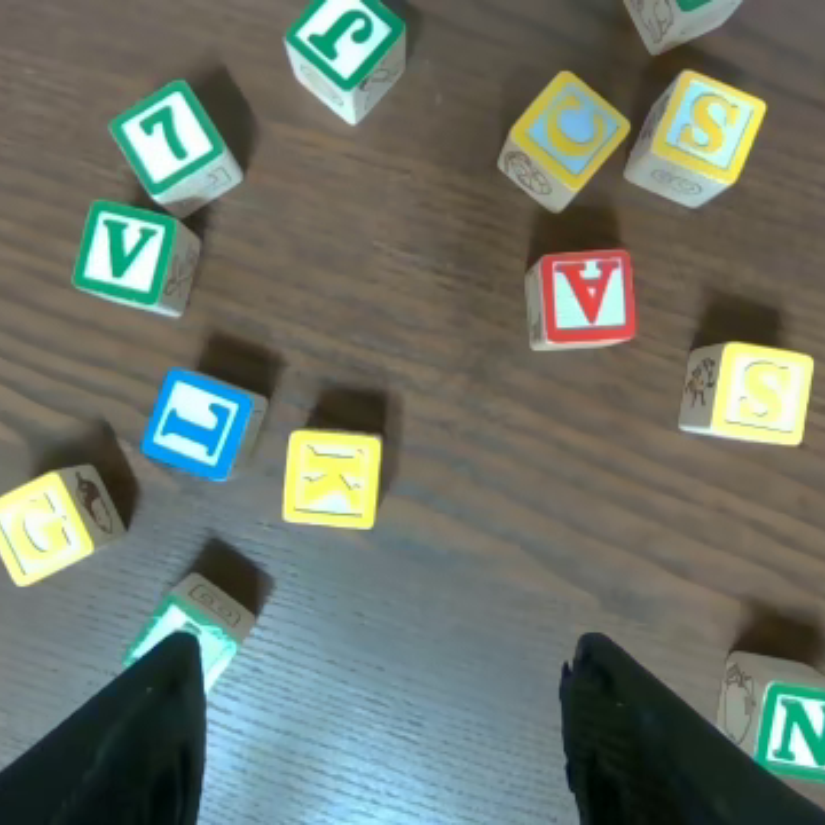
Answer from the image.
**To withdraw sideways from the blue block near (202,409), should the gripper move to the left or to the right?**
right

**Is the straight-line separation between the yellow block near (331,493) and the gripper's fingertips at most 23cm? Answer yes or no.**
yes

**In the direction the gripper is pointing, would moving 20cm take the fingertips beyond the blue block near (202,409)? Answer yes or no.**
yes

